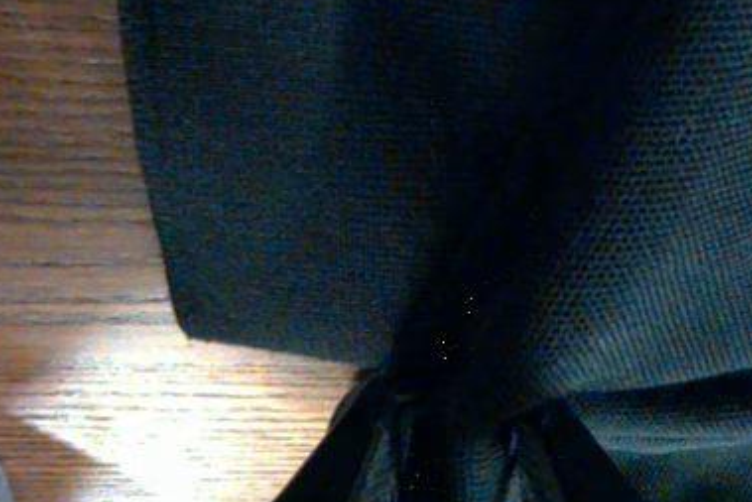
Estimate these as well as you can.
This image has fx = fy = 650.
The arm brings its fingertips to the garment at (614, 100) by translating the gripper twenty-one millimetres right, forty-three millimetres up and thirteen millimetres forward.
